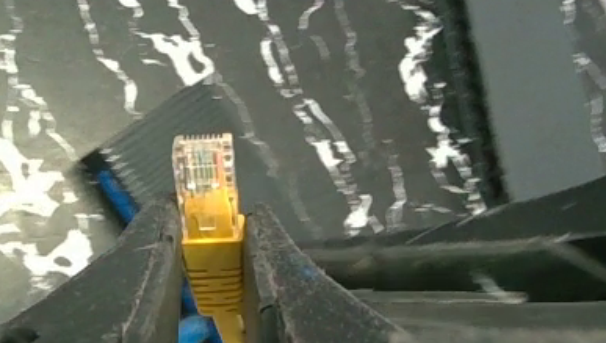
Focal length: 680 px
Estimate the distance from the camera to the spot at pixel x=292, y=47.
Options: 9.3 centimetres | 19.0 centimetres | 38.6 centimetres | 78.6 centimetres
38.6 centimetres

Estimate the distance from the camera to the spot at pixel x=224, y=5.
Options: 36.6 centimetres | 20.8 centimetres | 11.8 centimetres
36.6 centimetres

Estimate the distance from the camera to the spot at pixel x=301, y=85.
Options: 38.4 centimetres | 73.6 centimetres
38.4 centimetres

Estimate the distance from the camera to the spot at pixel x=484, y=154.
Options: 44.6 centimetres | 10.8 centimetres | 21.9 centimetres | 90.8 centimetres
44.6 centimetres

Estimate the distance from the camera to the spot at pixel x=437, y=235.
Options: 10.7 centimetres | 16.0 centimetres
16.0 centimetres

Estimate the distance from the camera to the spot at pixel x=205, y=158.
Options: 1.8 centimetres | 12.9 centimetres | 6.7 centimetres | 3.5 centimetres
12.9 centimetres

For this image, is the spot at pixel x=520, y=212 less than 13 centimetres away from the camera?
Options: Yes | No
No

